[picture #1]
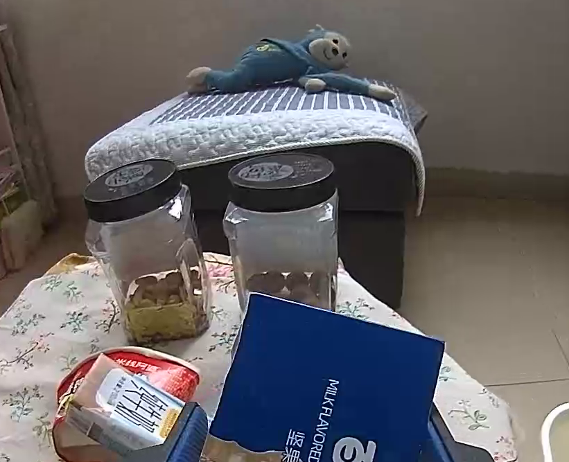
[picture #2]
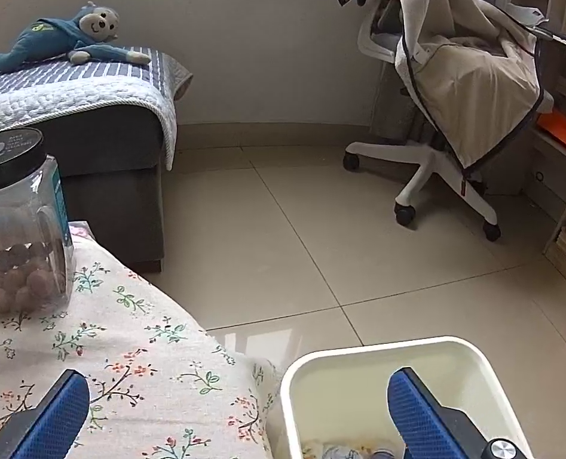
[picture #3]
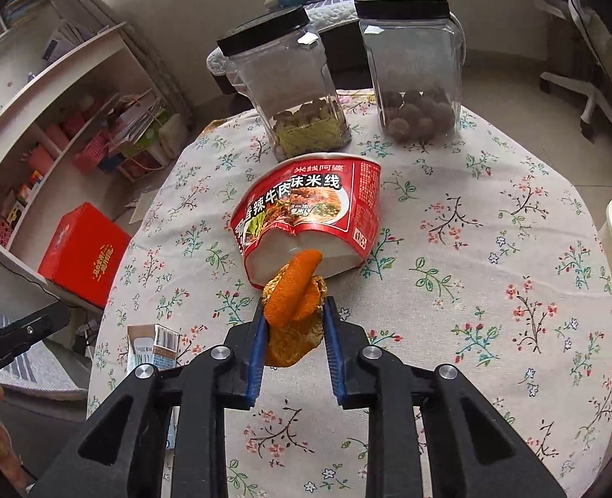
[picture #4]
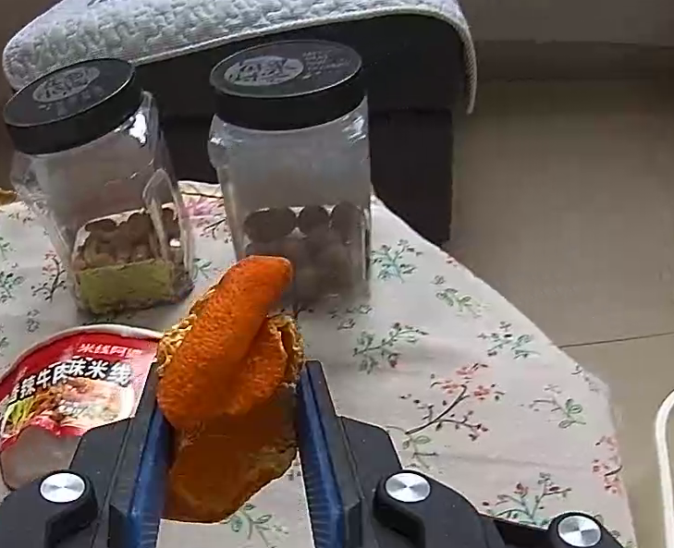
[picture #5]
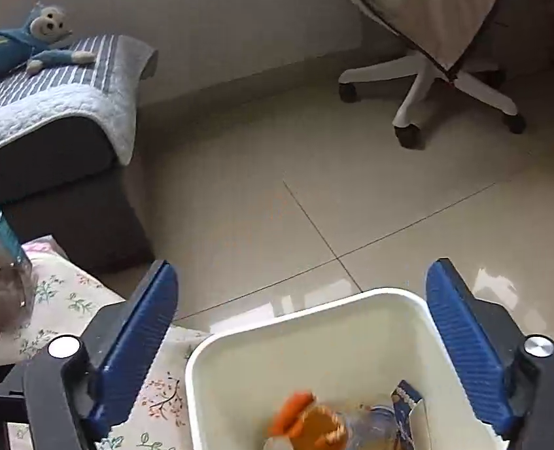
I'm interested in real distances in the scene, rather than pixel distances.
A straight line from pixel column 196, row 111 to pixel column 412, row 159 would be 71.7 cm long.
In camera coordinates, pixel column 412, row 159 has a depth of 94.5 cm.
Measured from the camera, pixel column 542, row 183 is 79.7 cm away.
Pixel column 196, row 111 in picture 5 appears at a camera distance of 127.5 cm.
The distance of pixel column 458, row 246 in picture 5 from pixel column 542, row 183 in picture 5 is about 30.9 cm.
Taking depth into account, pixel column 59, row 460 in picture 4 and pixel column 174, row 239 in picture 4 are 18.2 cm apart.
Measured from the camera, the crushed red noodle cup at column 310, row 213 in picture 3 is 16.1 cm away.
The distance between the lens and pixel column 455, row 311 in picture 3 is 15.4 cm.
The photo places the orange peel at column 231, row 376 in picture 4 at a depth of 9.9 cm.
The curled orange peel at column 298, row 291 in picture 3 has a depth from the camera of 9.7 cm.
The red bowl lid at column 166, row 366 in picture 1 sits 32.9 cm from the camera.
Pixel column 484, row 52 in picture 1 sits 106.2 cm from the camera.
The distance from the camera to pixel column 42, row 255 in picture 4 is 44.6 cm.
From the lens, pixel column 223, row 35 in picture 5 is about 115.6 cm away.
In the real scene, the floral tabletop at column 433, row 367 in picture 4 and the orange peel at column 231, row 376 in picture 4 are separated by 27.1 cm, point to point.
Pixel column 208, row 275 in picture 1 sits 50.6 cm from the camera.
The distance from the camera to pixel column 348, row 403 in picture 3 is 6.5 cm.
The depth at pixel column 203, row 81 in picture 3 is 97.7 cm.
